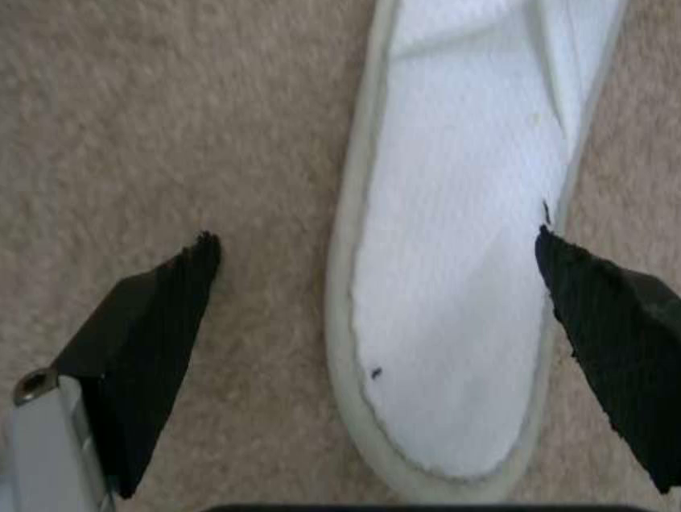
Euclidean the surface at 186,169–the white slipper at 452,280 (cm):
9.7
the white slipper at 452,280 rearward offset from the surface at 37,197 (cm):
3.2
the surface at 489,247 depth value (cm):
14.8
nearest pick (the surface at 186,169, the surface at 450,126):
surface at 186,169
camera-to-surface at 648,297 distance (cm):
8.6
deeper object, the surface at 529,81 vs the surface at 259,6:
surface at 529,81
